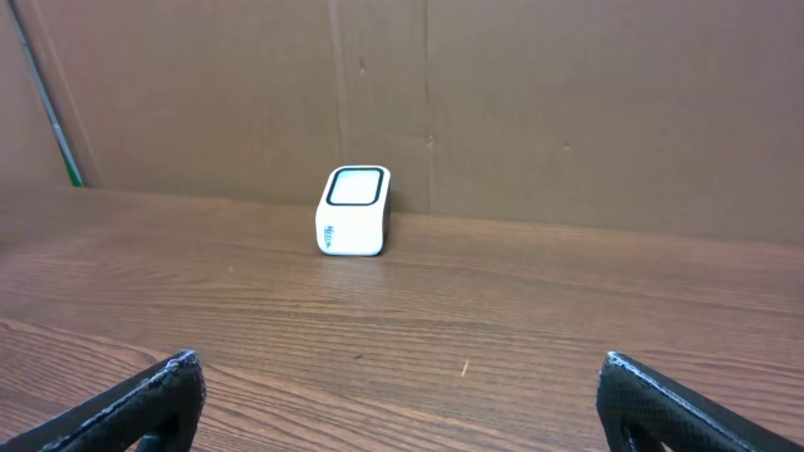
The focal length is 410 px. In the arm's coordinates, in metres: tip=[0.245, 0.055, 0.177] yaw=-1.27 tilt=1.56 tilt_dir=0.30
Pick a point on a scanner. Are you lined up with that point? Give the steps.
Scanner: at (354, 210)
Spot straight below the gripper: below the picture
Gap right in the picture: about -0.063 m
Gap up in the picture: about 0.415 m
Picture right, in the arm's axes = (cos(yaw), sin(yaw)) = (cos(-1.27), sin(-1.27)) = (0.296, -0.955)
Picture up, in the arm's axes = (-sin(yaw), cos(yaw)) = (0.955, 0.296)
Move = gap right * picture right + gap up * picture up = -0.063 * (0.296, -0.955) + 0.415 * (0.955, 0.296) = (0.378, 0.183) m
Target = tip + move = (0.245, 0.055) + (0.378, 0.183) = (0.623, 0.238) m
Length of the move = sqrt(0.378^2 + 0.183^2) = 0.420 m
Lined up (within 0.02 m)? 0.420 >= 0.02, so no
